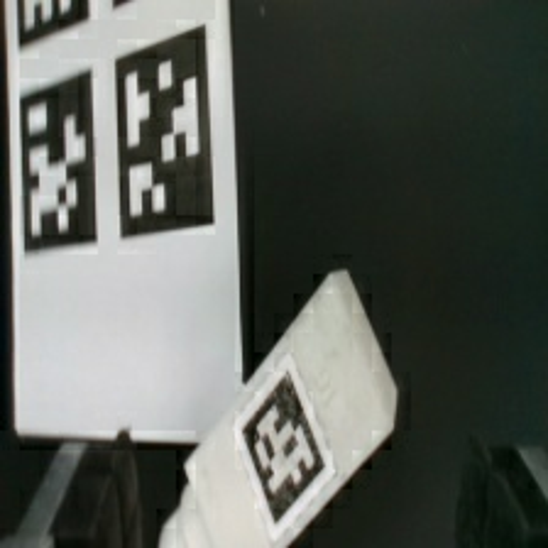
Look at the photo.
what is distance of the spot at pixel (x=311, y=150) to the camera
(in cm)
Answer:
Approximately 14.7 cm.
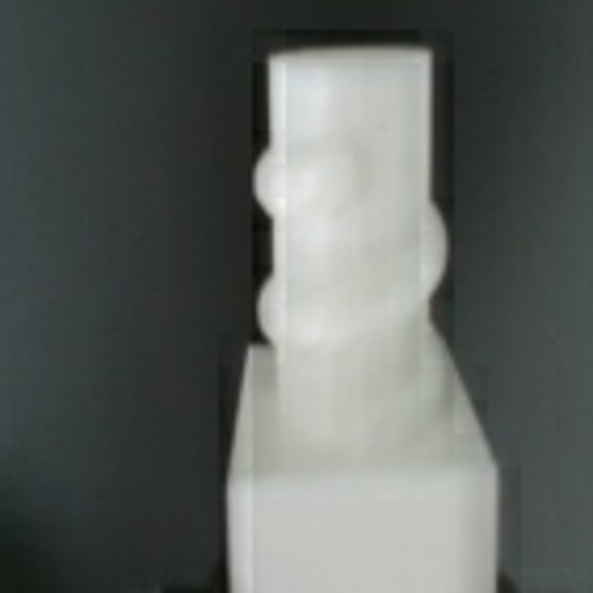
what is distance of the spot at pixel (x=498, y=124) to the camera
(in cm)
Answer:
Approximately 12.4 cm.
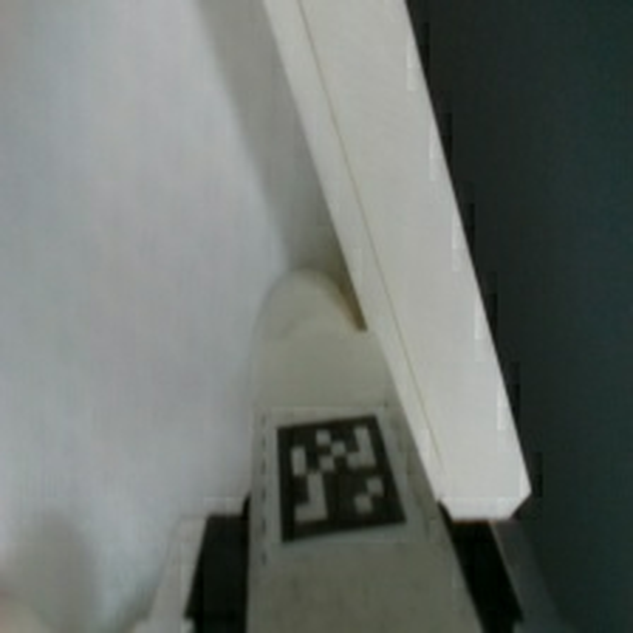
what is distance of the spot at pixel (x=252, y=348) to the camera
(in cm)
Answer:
Approximately 13.4 cm.
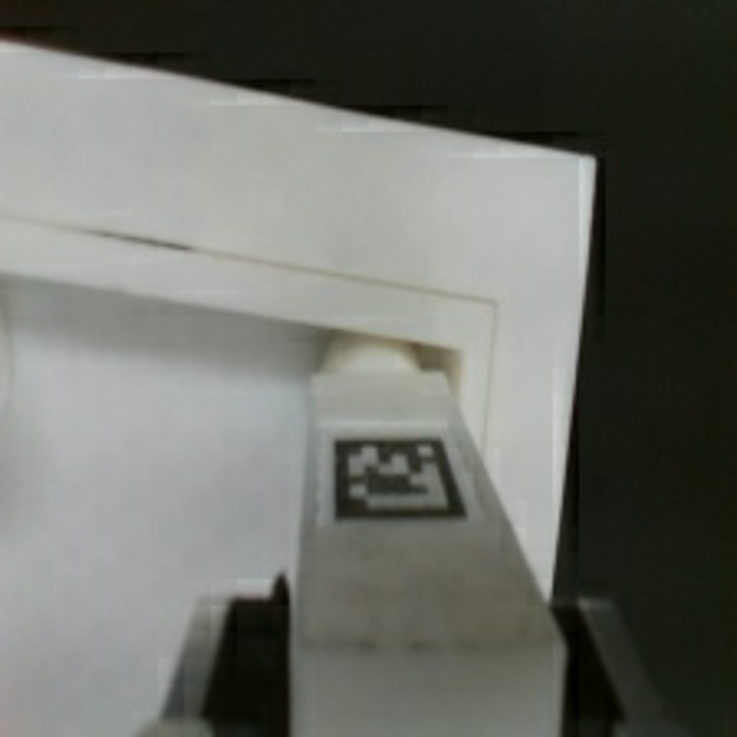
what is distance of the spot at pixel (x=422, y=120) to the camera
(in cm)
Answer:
Approximately 14.3 cm.
